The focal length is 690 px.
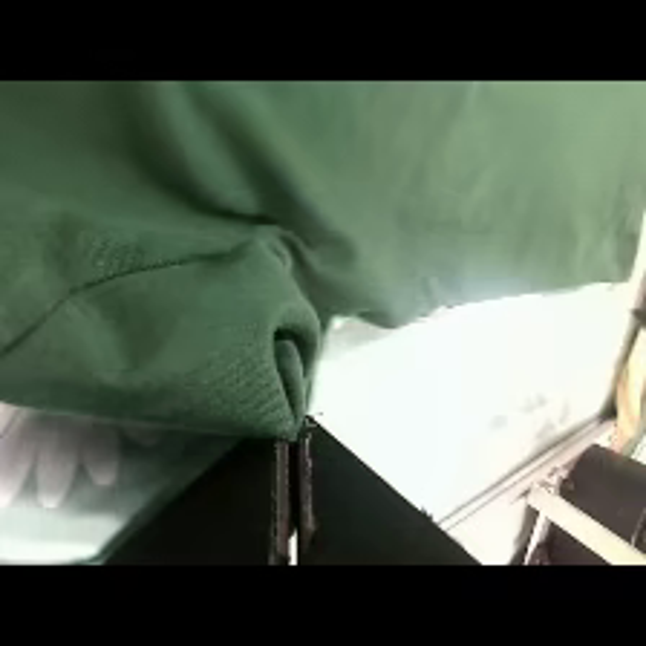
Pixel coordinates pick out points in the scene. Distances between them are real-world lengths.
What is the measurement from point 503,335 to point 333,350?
0.17 meters

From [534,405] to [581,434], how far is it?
0.14m

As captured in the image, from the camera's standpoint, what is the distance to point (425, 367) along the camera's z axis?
14.84 inches

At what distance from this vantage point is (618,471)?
23.89 inches

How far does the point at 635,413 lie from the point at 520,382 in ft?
0.91

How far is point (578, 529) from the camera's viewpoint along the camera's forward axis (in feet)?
1.81

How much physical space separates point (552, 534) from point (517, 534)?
0.05 m

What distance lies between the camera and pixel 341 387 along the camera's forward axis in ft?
1.06

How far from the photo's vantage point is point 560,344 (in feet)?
1.72

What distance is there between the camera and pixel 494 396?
0.46m

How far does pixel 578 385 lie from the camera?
589 millimetres

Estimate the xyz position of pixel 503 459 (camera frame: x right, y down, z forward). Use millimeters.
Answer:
(150, 93, 513)

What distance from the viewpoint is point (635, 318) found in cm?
65.4

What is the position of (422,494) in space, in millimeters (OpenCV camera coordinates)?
(75, 99, 427)

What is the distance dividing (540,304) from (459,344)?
0.10 m

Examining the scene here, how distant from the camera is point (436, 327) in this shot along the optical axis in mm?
370

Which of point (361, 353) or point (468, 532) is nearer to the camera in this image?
point (361, 353)

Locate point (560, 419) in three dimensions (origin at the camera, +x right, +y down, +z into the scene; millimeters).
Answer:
(219, 72, 585)

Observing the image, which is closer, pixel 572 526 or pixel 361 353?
pixel 361 353

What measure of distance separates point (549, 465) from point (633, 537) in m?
0.08
